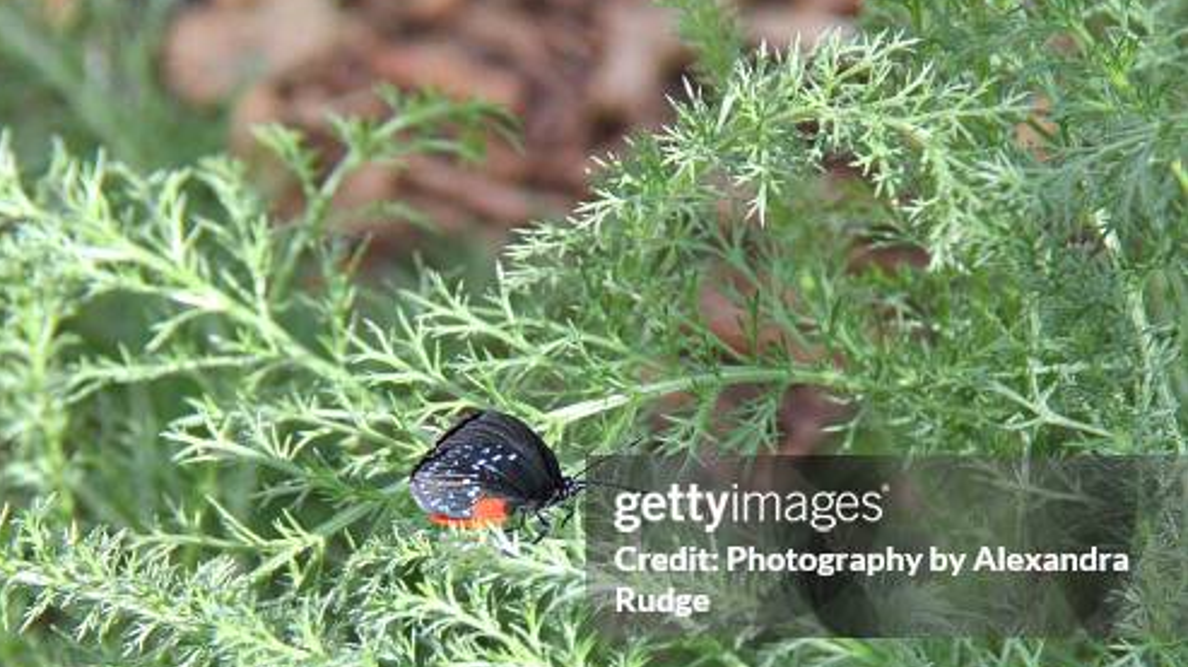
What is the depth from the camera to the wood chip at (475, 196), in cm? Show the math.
Edges: (409, 162), (559, 213)
Physical size parallel to the image plane ~ 18.9 cm
Size in pixels = sqrt((559 - 409)**2 + (213 - 162)**2) = 158 px
Focal length ~ 1910 px
Depth = focal length * physical size / size in pixels = 1910 * 18.9 / 158 = 228.5 cm
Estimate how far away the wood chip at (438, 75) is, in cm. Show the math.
Edges: (373, 53), (522, 85)
Physical size parallel to the image plane ~ 19.1 cm
Size in pixels = sqrt((522 - 373)**2 + (85 - 53)**2) = 152 px
Depth = focal length * physical size / size in pixels = 1910 * 19.1 / 152 = 240.0 cm
